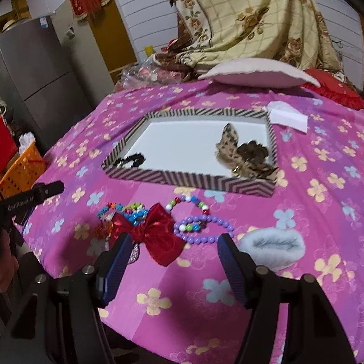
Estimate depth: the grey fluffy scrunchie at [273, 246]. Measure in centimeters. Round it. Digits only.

16

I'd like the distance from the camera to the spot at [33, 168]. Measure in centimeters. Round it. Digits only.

44

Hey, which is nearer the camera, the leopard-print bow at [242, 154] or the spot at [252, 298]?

spot at [252, 298]

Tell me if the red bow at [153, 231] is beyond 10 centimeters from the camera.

yes

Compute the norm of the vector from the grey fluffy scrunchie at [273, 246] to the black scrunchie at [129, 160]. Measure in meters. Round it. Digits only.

0.33

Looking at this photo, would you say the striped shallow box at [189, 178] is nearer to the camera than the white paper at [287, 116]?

yes

